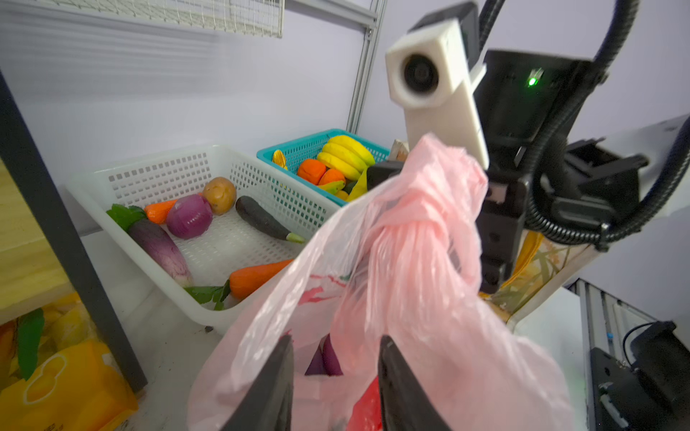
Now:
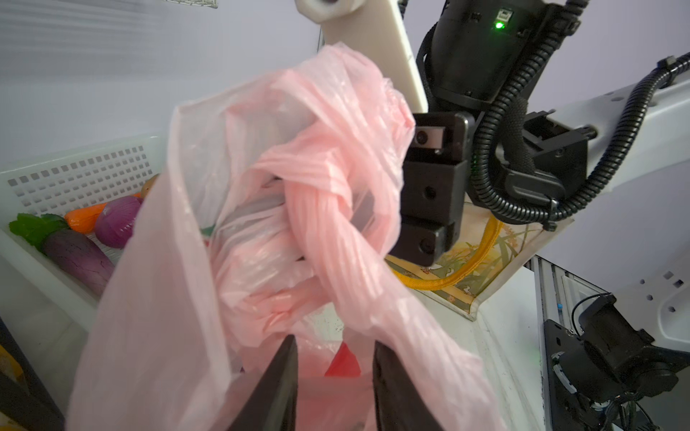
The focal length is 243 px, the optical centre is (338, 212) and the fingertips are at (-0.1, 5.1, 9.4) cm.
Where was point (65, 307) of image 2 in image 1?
[156, 281]
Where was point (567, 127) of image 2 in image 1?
[617, 155]
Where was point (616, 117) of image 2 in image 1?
[668, 147]
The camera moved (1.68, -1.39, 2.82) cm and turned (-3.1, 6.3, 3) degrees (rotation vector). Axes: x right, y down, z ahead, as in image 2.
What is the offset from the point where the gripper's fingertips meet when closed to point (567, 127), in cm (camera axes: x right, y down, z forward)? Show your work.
Match in image 1: (617, 155)
Lens distortion: small, but non-square pixels can throw off triangulation
Estimated depth ≈ 17.3 cm
Right of the camera ≈ 16.4 cm
Down from the camera ≈ -5.7 cm
From the fingertips = (right, down, depth) − fingertips = (16.4, -5.7, 17.3) − (-0.1, 5.1, 9.4) = (16.5, -10.8, 7.9) cm
Between the fingers? no
